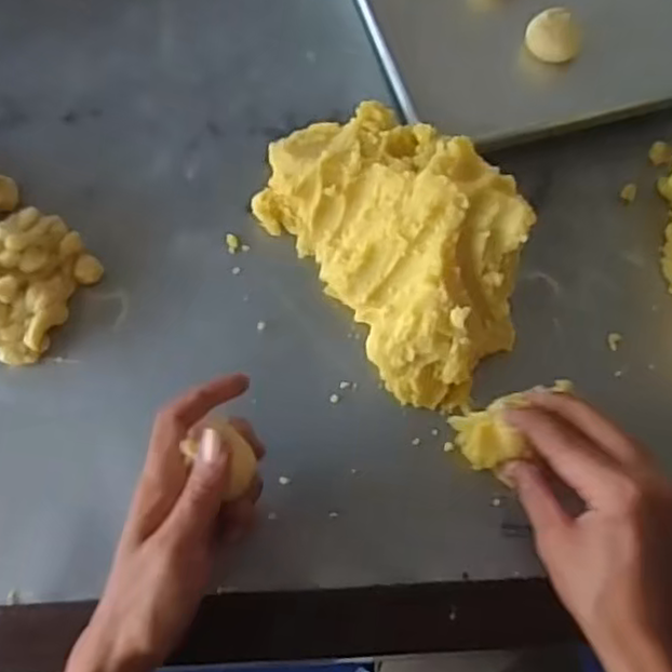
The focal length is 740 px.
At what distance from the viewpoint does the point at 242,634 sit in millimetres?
407

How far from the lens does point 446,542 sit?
1.419ft

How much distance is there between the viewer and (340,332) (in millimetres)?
486

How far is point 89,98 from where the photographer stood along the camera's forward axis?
55.2 centimetres

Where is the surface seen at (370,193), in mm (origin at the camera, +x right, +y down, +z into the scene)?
(21, -90, 472)

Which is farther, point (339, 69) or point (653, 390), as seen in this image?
point (339, 69)

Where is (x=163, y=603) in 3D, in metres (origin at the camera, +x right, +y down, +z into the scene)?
(-0.080, 0.125, 0.338)

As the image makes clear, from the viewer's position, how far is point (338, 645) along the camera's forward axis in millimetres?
418

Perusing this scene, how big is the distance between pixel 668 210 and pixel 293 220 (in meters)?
0.264

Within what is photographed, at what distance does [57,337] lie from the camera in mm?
476

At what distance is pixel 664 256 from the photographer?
1.670ft

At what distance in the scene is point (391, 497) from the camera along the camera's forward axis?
44.2 centimetres

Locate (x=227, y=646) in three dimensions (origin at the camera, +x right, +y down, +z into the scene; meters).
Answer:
(-0.061, 0.174, 0.404)

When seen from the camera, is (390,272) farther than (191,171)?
No

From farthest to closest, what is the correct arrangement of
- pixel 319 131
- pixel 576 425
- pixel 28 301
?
pixel 319 131
pixel 28 301
pixel 576 425

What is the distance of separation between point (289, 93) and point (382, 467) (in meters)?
0.288

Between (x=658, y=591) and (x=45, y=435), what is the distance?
1.172 feet

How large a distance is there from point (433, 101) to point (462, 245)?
22.9cm

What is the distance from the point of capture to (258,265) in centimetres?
50.4

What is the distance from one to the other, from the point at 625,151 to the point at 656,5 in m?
0.162

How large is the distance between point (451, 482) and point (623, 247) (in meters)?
0.213

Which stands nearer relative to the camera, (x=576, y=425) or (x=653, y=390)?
(x=576, y=425)

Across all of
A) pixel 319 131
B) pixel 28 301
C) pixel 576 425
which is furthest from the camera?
pixel 319 131
